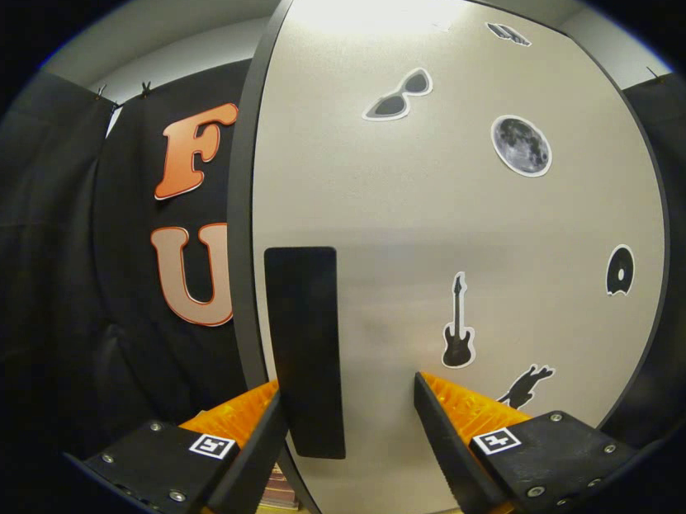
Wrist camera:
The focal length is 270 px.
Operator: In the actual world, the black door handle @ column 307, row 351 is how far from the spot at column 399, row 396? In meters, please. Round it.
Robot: 0.07
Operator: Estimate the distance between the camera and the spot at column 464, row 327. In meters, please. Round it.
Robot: 0.13
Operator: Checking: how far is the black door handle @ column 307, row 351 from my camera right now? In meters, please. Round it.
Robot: 0.11
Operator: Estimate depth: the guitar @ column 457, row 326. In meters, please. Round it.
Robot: 0.13
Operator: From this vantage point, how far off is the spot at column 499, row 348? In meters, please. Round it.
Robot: 0.13
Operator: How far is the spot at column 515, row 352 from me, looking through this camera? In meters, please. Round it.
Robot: 0.13
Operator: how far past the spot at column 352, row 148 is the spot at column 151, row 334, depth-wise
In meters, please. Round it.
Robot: 0.45
